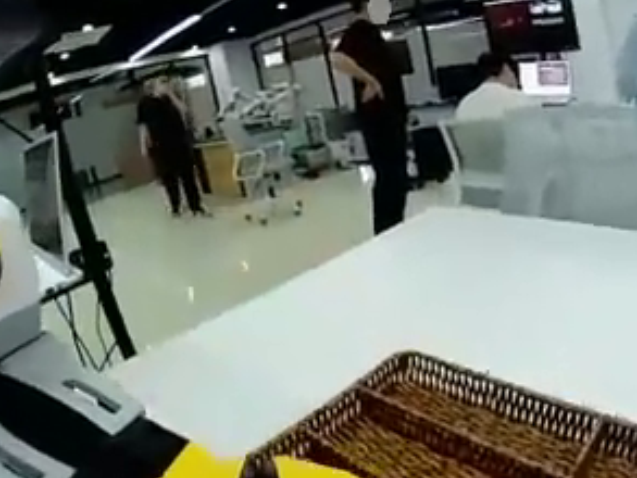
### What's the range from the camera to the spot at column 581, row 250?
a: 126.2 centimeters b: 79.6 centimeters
b

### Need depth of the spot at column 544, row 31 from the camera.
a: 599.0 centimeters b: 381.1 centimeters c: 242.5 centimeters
c

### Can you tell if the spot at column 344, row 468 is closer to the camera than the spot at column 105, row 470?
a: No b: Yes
a

